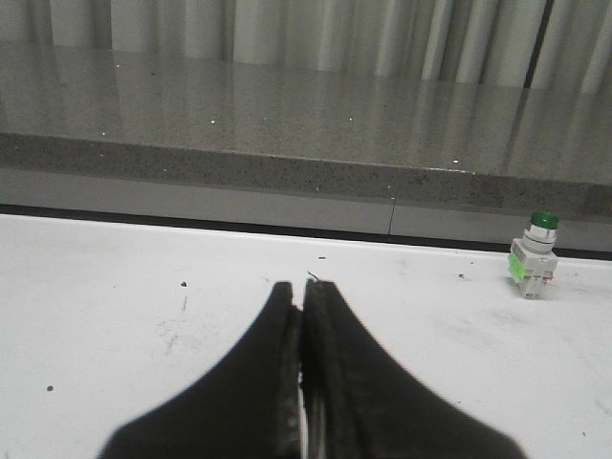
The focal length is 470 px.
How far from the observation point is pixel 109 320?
38.1 centimetres

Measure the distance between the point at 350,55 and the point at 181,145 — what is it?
2.313ft

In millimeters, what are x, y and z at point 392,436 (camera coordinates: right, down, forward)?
(11, 29, 60)

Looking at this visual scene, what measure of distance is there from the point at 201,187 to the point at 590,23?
97.9 cm

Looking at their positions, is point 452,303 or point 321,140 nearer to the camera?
point 452,303

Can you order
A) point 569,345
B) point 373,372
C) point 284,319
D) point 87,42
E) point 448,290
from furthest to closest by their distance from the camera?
point 87,42 → point 448,290 → point 569,345 → point 284,319 → point 373,372

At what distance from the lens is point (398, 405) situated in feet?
0.222

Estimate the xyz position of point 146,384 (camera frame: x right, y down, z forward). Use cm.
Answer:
(-11.0, 12.2, 32.6)

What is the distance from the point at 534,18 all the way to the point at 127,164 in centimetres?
92.8

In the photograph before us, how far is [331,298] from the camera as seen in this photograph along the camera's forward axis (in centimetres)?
10.9

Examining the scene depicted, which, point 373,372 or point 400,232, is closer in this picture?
point 373,372

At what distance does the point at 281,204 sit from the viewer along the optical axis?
1.741 ft

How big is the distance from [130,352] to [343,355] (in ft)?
1.029

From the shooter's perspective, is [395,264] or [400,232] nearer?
[395,264]

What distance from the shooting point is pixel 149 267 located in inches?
17.99

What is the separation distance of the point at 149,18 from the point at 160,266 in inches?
31.56

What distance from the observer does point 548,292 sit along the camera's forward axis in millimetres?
476

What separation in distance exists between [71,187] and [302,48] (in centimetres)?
71.9

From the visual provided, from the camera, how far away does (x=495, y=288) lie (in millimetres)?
474

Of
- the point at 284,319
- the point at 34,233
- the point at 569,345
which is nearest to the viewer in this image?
the point at 284,319

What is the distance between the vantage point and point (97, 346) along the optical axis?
13.96 inches

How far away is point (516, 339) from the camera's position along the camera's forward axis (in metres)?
0.403

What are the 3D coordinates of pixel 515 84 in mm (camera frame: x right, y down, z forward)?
(477, -282, 1078)
